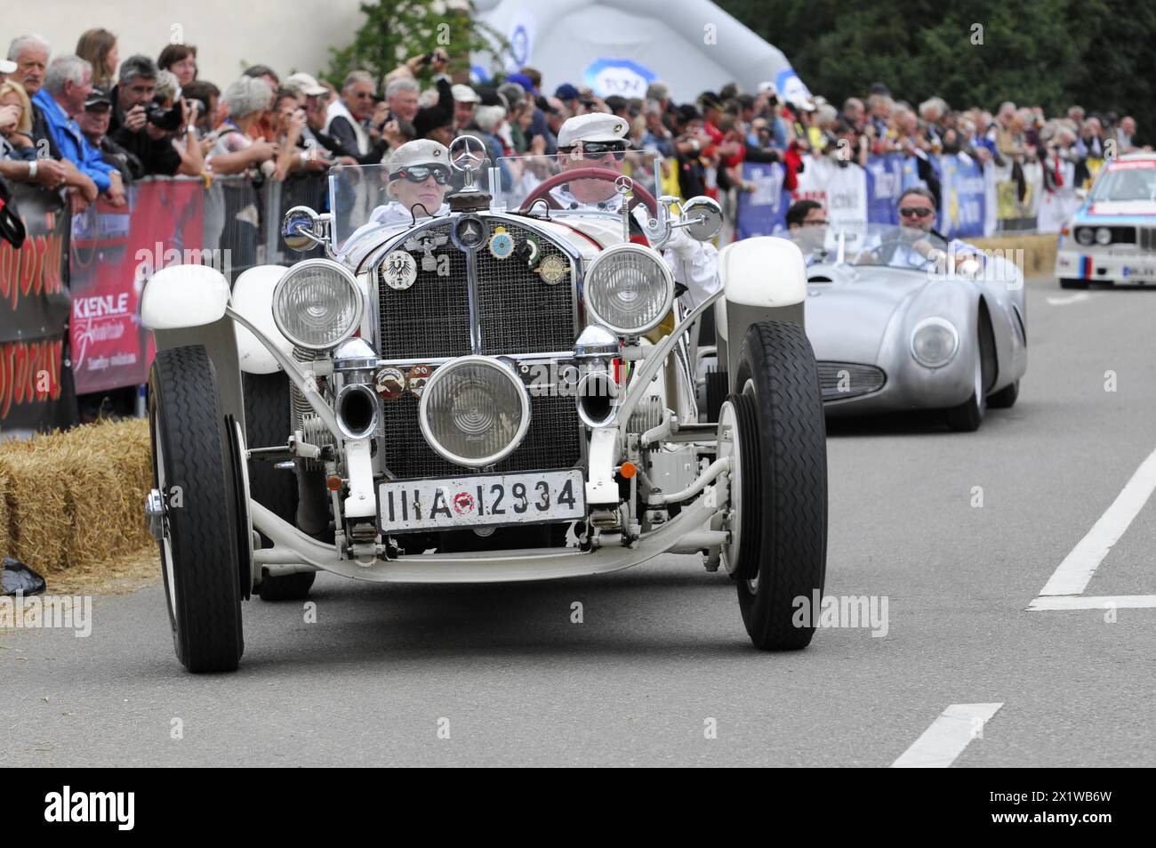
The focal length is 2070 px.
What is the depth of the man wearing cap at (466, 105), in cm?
1418.8
